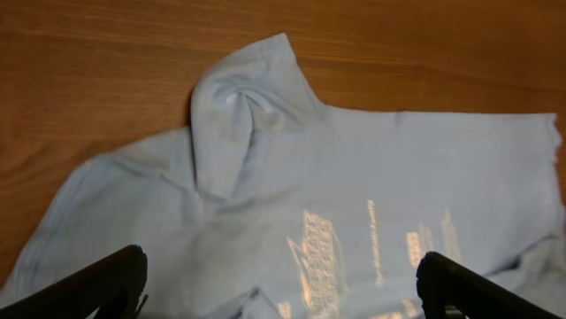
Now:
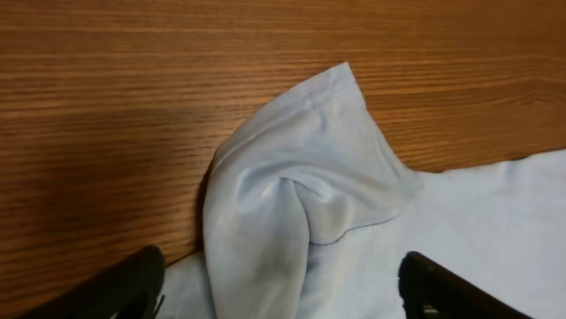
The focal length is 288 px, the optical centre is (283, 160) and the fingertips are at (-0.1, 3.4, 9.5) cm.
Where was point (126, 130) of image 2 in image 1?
[150, 54]
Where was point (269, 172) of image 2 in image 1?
[231, 87]
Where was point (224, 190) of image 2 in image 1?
[204, 91]
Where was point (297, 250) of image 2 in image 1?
[244, 130]
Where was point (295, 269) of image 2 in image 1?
[241, 140]
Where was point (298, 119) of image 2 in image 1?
[251, 61]
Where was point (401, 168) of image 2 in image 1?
[317, 102]
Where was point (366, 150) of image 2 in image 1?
[294, 87]
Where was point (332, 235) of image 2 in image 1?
[267, 129]
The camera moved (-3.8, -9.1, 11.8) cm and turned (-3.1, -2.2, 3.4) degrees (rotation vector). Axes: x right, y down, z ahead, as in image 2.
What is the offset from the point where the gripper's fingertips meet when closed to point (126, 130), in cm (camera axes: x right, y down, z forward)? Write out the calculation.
Match in image 1: (150, 54)
Lens distortion: small
With the camera's turn undone = (150, 54) rotated by (3.1, 2.2, -3.4) degrees = (154, 46)
Shift in y = 46 - 130 = -84 px
Pixels from centre = 46 - 160 = -114 px
Depth = (focal length × move down - pixels from centre × move ahead) / shift = (288 × (-9.1) - (-114) × 11.8) / (-84) = (-2620.8 - (-1345.2)) / (-84) = -1275.6 / (-84) = 15.2 cm
Right of the camera = (x - centre x) × depth / focal length = (126 - 283) × 15.2 / 288 = -8.3 cm
Down from the camera = (y - centre y) × depth / focal length = (130 - 160) × 15.2 / 288 = -1.6 cm
From the fingertips = (right, down, depth) - fingertips = (-8.3, -1.6, 15.2) - (-0.1, 3.4, 9.5) = (-8.2, -5.0, 5.7) cm
If I closed now, would that point be between the fingertips? no
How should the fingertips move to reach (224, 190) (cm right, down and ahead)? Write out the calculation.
Match in image 1: (204, 91)
Lens distortion: small
With the camera's turn undone = (204, 91) rotated by (3.1, 2.2, -3.4) degrees = (210, 80)
Shift in y = 80 - 190 = -110 px
Pixels from centre = 80 - 160 = -80 px
Depth = (focal length × move down - pixels from centre × move ahead) / shift = (288 × (-9.1) - (-80) × 11.8) / (-110) = (-2620.8 - (-944)) / (-110) = -1676.8 / (-110) = 15.2 cm
Right of the camera = (x - centre x) × depth / focal length = (224 - 283) × 15.2 / 288 = -3.1 cm
Down from the camera = (y - centre y) × depth / focal length = (190 - 160) × 15.2 / 288 = 1.6 cm
From the fingertips = (right, down, depth) - fingertips = (-3.1, 1.6, 15.2) - (-0.1, 3.4, 9.5) = (-3.0, -1.8, 5.7) cm
If I closed now, would that point be between the fingertips? no
